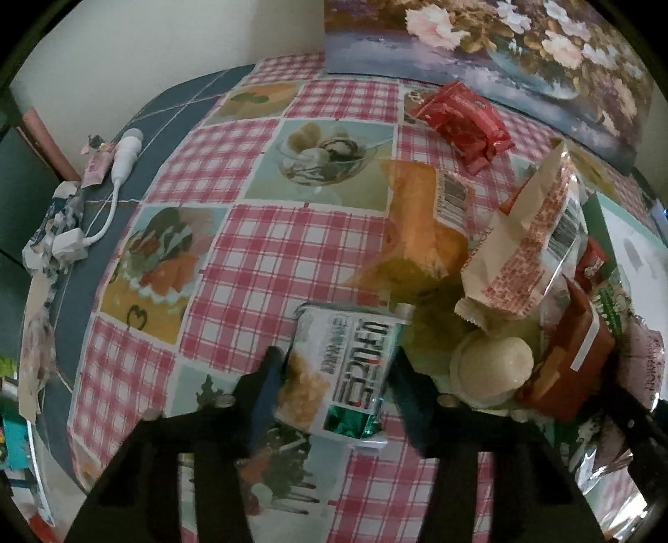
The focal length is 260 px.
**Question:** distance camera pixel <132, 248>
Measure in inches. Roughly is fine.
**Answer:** It's about 7 in away.

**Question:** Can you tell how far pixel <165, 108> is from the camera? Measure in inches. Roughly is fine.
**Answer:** I'd estimate 12 in.

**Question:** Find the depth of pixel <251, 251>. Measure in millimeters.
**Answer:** It's about 171 mm away.

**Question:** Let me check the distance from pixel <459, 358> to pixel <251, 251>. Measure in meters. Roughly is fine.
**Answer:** I'd say 0.15 m.

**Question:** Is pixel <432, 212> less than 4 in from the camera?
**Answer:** Nope

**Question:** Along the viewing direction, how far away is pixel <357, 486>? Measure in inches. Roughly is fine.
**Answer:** Roughly 4 in.

